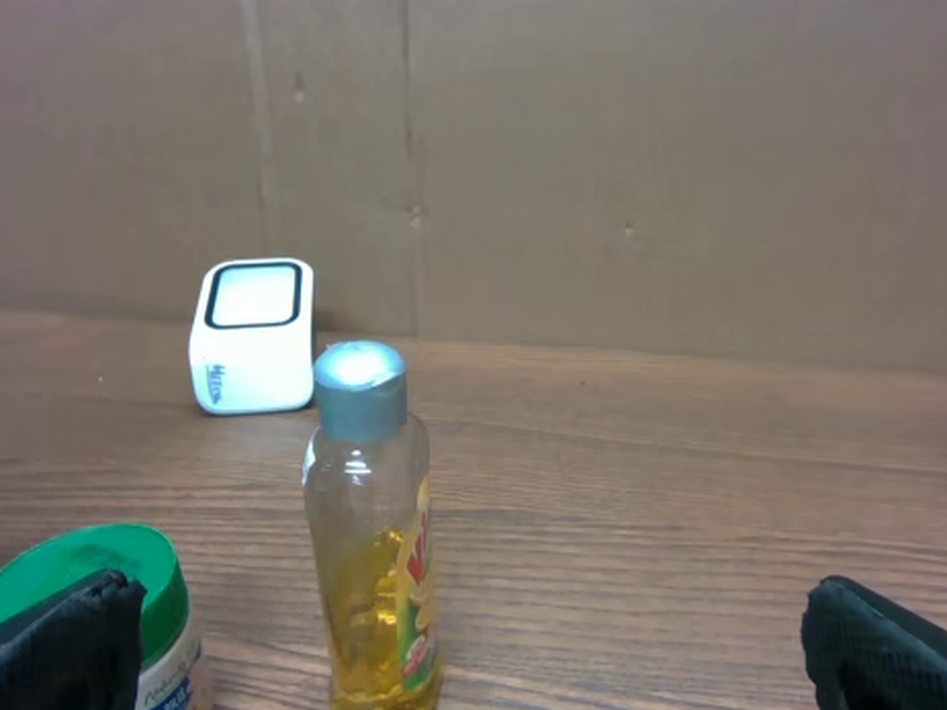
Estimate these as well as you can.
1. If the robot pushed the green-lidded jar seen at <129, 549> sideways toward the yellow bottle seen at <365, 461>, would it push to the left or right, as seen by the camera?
right
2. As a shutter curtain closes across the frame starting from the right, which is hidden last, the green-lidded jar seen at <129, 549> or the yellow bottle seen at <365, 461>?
the green-lidded jar
